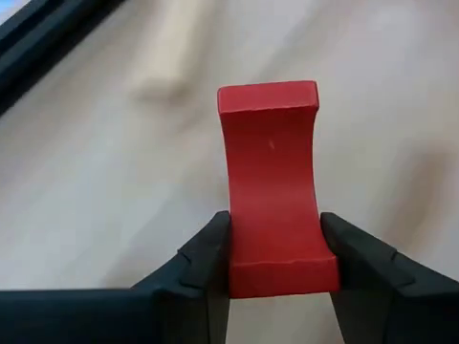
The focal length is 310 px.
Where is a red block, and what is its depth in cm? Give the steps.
Location: (283, 263)
Edges: (269, 83), (285, 294)
Size in pixels = sqrt((285 - 269)**2 + (294 - 83)**2) = 212 px
Actual size ~ 6.1 cm
Distance = focal length * actual size / size in pixels = 310 * 6.1 / 212 = 8.9 cm
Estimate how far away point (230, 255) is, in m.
0.086
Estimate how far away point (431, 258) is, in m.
0.176
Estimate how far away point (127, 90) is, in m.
0.176
